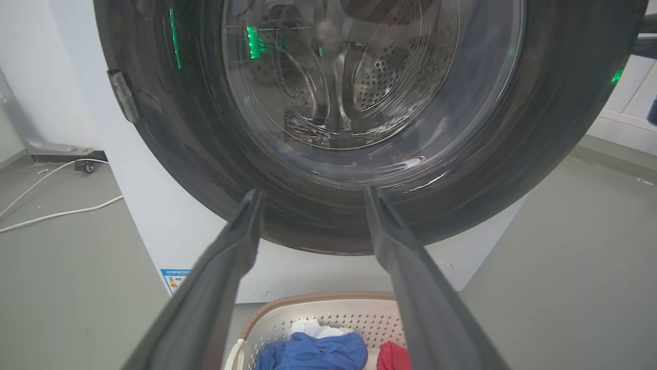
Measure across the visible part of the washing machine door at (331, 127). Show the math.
Actual span ~ 47.8 cm
Endpoints: (135, 127), (588, 127)
Span in pixels = 588 - 135 = 453 px
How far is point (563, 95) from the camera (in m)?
0.255
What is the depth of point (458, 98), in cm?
32.6
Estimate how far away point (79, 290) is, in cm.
52.7
